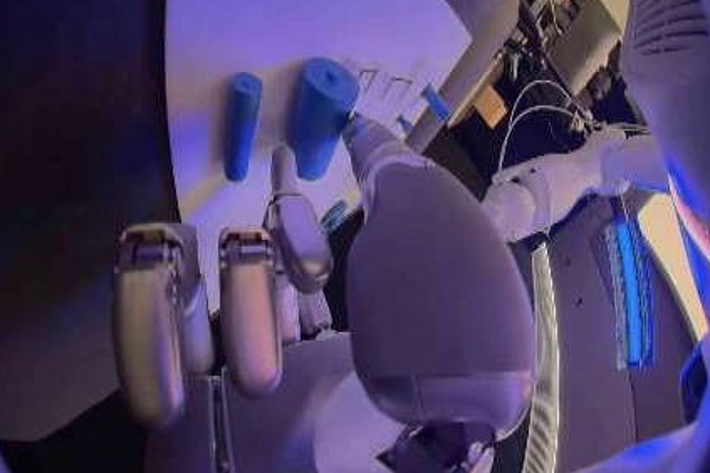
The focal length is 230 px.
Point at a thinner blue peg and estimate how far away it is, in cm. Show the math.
Location: (242, 124)
Endpoints: (236, 182), (247, 72)
Apparent size = √((247 − 236)² + (182 − 72)²) = 111 px
Actual size ≈ 4.9 cm
Distance = focal length × actual size ÷ apparent size = 230 × 4.9 ÷ 111 = 10.2 cm
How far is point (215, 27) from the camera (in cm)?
7.1
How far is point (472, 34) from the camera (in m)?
0.28
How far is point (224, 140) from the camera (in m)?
0.12
